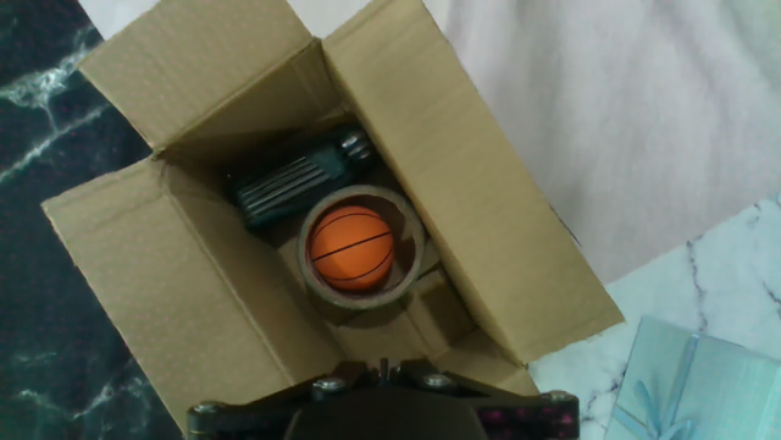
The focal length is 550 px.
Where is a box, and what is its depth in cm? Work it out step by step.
Location: (217, 75)
Edge pixels: (124, 338), (485, 108)
Apparent size = sqrt((485 - 124)**2 + (338 - 108)**2) = 428 px
Actual size ~ 20.7 cm
Depth = focal length * actual size / apparent size = 550 * 20.7 / 428 = 26.6 cm
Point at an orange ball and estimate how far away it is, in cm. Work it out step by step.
Location: (350, 248)
Edge pixels: (351, 207), (351, 290)
Apparent size = 290 - 207 = 83 px
Actual size ~ 5.7 cm
Depth = focal length * actual size / apparent size = 550 * 5.7 / 83 = 37.8 cm
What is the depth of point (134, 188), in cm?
28.6
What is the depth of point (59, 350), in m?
0.428
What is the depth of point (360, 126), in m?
0.409
